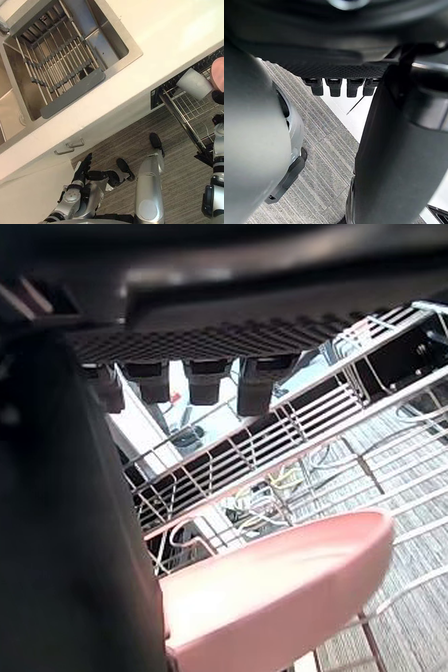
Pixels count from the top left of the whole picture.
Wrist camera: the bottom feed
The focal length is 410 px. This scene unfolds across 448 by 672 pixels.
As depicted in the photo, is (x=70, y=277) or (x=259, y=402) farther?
(x=259, y=402)

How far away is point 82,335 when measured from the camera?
61mm

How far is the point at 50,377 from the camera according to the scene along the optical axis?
0.053 metres

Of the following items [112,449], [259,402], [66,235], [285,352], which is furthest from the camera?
[259,402]

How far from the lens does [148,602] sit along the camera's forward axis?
0.227 ft

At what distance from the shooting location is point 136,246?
0.048m

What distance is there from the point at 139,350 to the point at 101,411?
0.066 feet

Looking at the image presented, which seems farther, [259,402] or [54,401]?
[259,402]

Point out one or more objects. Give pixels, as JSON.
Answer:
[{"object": "pink plate", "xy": [281, 590]}]

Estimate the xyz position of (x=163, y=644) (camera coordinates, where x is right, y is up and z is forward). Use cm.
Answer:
(-1.2, -3.7, 7.5)

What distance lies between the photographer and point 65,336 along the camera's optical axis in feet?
0.189

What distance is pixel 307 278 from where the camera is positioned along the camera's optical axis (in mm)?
54

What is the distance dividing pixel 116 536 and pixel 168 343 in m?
0.038

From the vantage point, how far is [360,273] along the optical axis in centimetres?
5.5

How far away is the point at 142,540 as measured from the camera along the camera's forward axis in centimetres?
7.5

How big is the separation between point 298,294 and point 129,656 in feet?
0.200

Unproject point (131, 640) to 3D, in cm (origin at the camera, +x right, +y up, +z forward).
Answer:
(-1.5, -3.2, 6.4)
